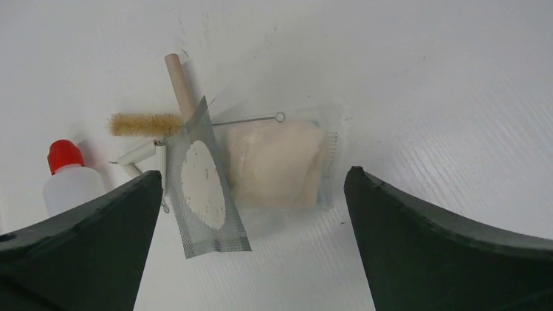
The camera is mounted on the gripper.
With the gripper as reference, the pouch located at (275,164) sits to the right.
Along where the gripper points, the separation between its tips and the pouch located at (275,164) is 8.0 cm.
